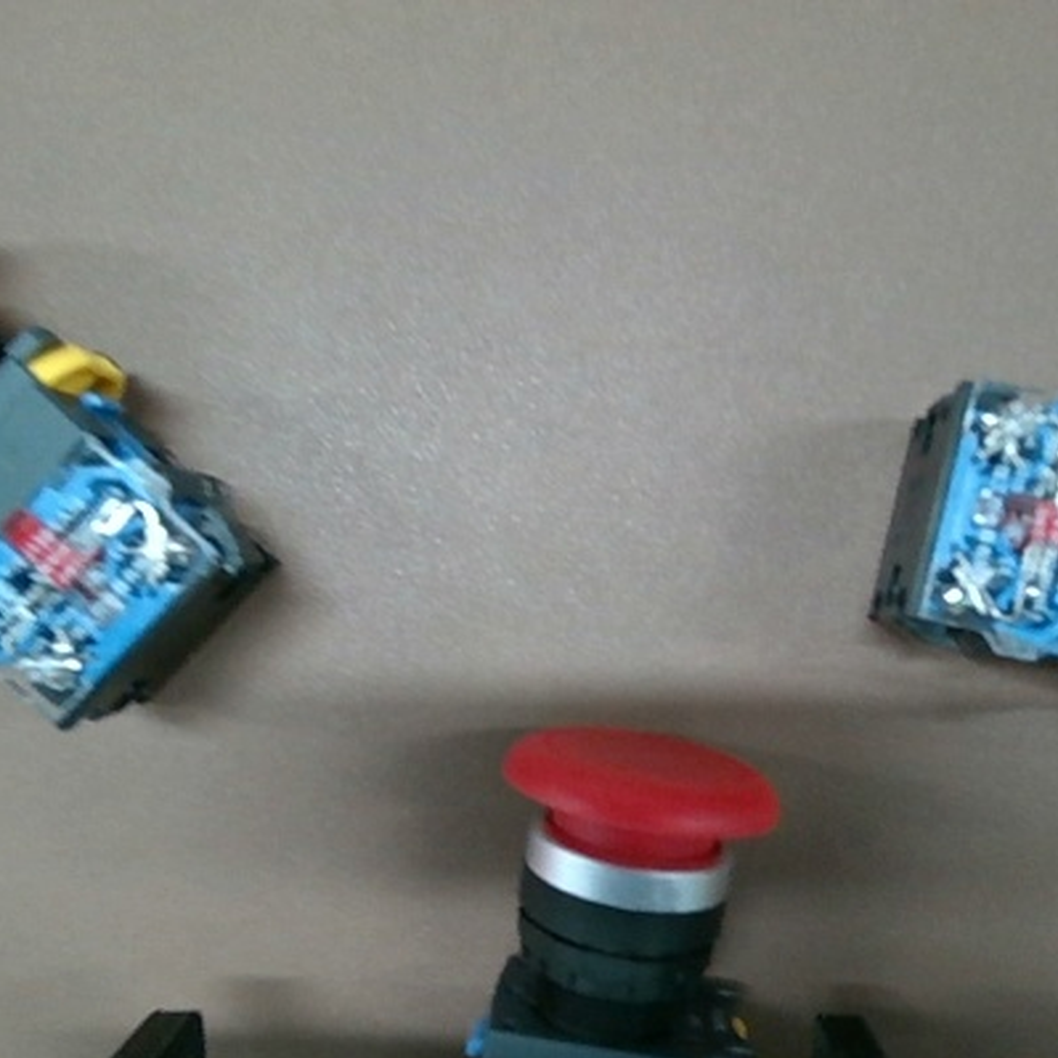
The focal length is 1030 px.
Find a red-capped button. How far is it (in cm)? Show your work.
Location: (653, 802)
Edge pixels: (515, 785), (779, 816)
Apparent size = sqrt((779 - 515)**2 + (816 - 785)**2) = 266 px
True size ~ 3.5 cm
Distance from the camera = focal length * true size / apparent size = 1030 * 3.5 / 266 = 13.6 cm
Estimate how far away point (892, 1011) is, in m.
0.16
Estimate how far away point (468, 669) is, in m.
0.16
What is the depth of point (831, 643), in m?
0.16
